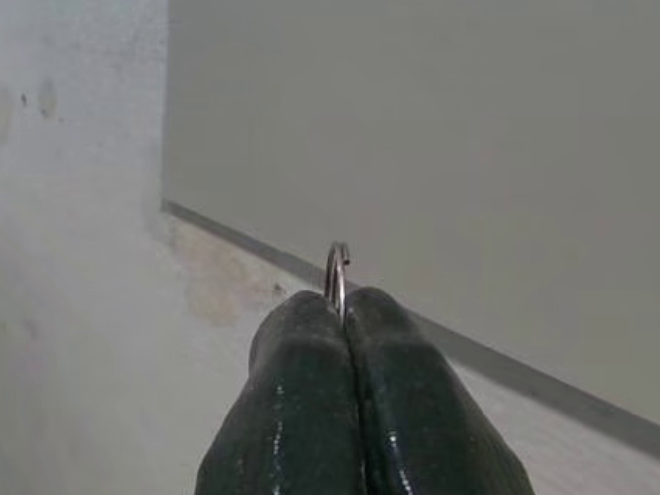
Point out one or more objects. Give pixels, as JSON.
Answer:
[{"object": "thin round metal key ring", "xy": [334, 273]}]

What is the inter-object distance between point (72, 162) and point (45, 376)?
0.673 feet

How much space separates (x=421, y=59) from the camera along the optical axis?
202mm

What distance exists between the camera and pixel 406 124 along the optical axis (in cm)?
21.0

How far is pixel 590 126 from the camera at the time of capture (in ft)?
0.56

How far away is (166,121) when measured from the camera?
0.31 meters

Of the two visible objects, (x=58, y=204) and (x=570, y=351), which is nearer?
(x=570, y=351)

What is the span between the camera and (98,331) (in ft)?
1.35

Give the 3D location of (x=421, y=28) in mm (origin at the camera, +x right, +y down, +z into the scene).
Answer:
(27, -67, 200)

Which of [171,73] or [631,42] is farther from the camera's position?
[171,73]

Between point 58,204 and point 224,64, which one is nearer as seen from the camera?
point 224,64

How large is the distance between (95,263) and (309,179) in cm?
21.3

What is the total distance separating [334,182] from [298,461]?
0.599 ft

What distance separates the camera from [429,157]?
205 millimetres

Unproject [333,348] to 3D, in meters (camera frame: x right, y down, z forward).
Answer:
(0.000, 0.012, 0.076)

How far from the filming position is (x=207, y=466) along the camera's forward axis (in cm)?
6.3

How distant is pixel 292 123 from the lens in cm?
24.7

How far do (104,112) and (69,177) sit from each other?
7.2 centimetres
